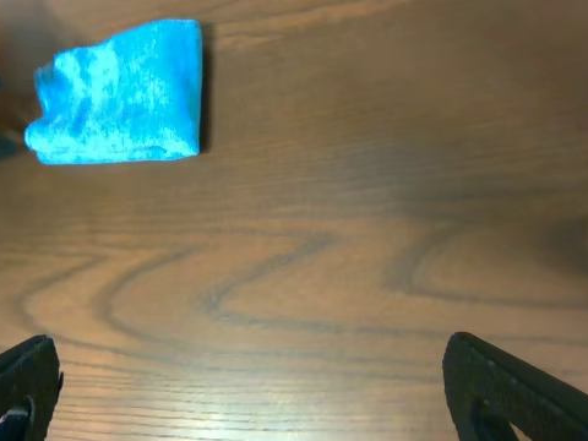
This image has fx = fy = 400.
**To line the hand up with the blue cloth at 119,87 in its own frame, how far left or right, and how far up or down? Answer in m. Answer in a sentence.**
Move the gripper 0.109 metres to the left and 0.033 metres up.

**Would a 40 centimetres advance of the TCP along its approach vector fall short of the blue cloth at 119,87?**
No

